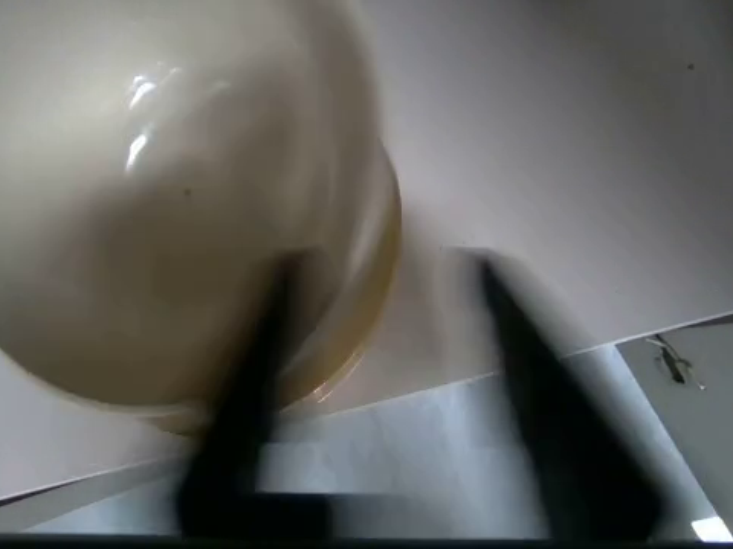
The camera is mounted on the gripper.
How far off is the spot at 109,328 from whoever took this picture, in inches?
Close to 6.3 in.
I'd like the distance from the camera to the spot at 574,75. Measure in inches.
The depth is 7.5 in.
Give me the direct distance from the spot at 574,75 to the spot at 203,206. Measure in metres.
Roughly 0.145 m.
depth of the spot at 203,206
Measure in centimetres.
16.2 cm from the camera.
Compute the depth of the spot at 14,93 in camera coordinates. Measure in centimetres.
I'd estimate 14.3 cm.
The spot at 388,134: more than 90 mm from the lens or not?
Yes
